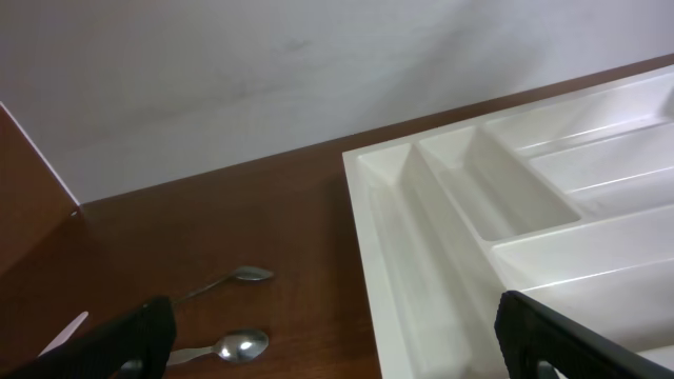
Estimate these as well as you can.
Considering only vertical motion in the image, which direction moves the gripper away from the spoon @ (242, 345)?
up
Centring the white container @ (513, 200) horizontally in the frame: does it need to travel right or left?
left
Horizontally in the photo, is the path from the white container @ (513, 200) to the spoon @ (242, 345) to the right or to the left?
left
To get the spoon @ (242, 345) to the white container @ (513, 200), which way does it have to go in the frame: down or up?
up
